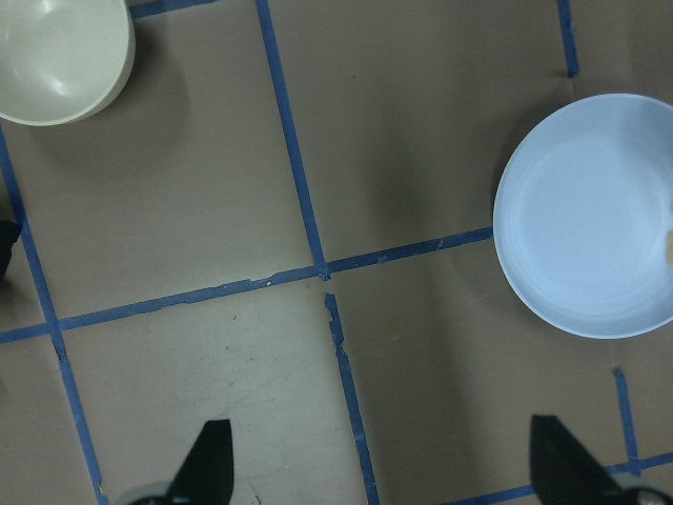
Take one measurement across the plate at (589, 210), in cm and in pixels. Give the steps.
Actual span ≈ 19.6 cm
Opposite edges: (583, 99), (583, 336)
Apparent span = 336 − 99 = 237 px
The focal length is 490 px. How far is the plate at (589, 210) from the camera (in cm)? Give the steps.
Depth = focal length × actual span / apparent span = 490 × 19.6 / 237 = 40.5 cm
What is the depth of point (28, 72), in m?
0.414
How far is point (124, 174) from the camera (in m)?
0.427
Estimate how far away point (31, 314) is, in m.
0.438
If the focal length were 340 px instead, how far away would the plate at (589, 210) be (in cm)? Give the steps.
Depth = focal length × actual span / apparent span = 340 × 19.6 / 237 = 28.1 cm
